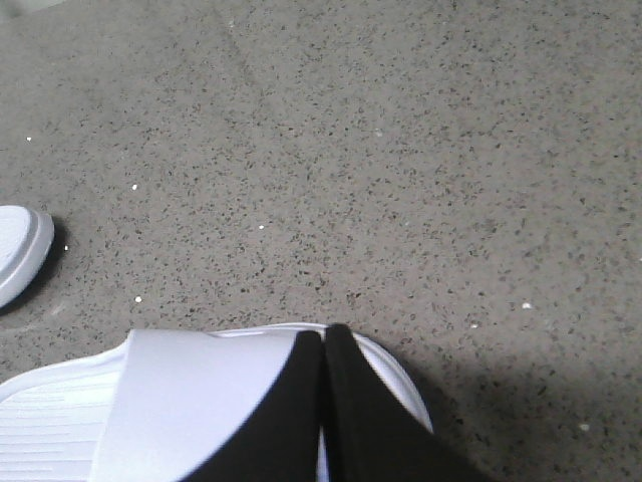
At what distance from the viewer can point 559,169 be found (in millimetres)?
247

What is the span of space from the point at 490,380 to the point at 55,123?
41.2cm

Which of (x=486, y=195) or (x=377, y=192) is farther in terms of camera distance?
(x=377, y=192)

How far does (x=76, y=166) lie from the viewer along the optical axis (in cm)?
39.0

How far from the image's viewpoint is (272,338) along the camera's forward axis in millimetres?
213

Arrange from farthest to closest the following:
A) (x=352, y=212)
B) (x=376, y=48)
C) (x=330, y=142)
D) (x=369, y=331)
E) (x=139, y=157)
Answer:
(x=139, y=157) → (x=376, y=48) → (x=330, y=142) → (x=352, y=212) → (x=369, y=331)

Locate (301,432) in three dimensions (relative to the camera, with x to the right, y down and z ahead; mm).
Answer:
(-3, 30, 73)

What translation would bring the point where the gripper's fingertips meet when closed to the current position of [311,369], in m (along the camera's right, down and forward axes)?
(-0.003, -0.006, -0.025)

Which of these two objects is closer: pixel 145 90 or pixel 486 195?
pixel 486 195

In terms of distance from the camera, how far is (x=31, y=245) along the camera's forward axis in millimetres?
319

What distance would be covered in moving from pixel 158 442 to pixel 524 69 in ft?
0.88

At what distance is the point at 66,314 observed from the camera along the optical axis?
30.9 cm

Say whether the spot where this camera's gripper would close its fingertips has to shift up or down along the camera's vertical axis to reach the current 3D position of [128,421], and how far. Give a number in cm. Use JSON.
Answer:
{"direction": "down", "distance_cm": 4.1}

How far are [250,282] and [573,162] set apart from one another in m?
0.18

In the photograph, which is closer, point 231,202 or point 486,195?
point 486,195

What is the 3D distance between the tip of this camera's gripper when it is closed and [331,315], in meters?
0.13

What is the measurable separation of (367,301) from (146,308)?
0.442 ft

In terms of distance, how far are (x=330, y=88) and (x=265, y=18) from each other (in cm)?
11.9

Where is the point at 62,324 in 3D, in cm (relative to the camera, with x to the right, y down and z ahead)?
(-16.2, 5.8, 30.6)

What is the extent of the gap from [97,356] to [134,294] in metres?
0.05

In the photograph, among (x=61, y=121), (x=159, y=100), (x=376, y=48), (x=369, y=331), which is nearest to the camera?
(x=369, y=331)

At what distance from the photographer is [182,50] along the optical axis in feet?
1.40

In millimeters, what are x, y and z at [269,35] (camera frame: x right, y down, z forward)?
(-45, -156, 395)

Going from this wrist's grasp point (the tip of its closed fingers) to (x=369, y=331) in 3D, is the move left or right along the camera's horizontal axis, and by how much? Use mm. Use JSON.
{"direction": "right", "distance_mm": 21}

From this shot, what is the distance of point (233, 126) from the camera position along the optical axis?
35.2 centimetres

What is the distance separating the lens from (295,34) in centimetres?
38.4

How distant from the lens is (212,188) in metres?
0.33
